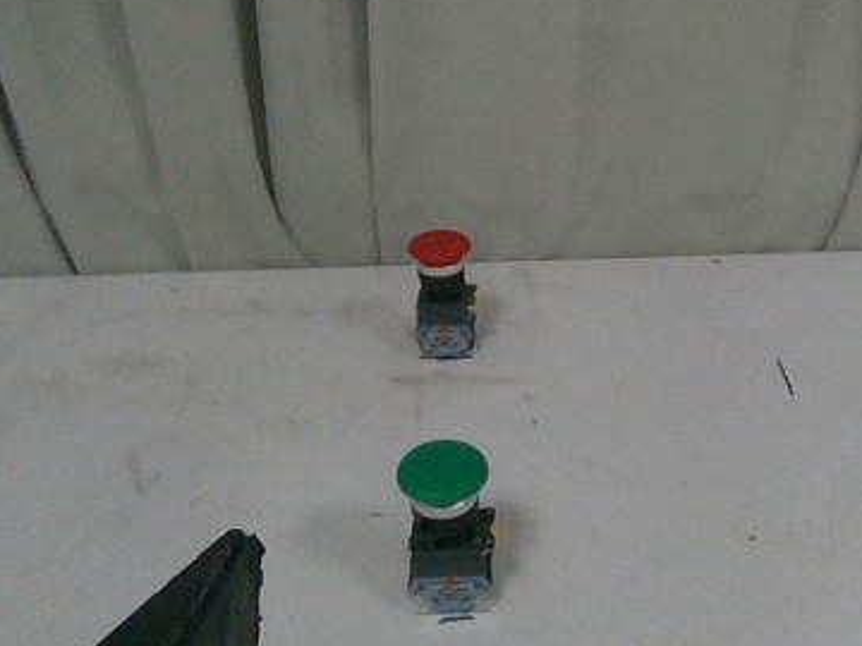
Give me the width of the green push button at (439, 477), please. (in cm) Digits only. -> 3.7
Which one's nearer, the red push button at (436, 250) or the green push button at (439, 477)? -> green push button
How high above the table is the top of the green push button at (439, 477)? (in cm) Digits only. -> 7.6
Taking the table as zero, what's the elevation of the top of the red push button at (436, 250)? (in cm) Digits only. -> 7.5
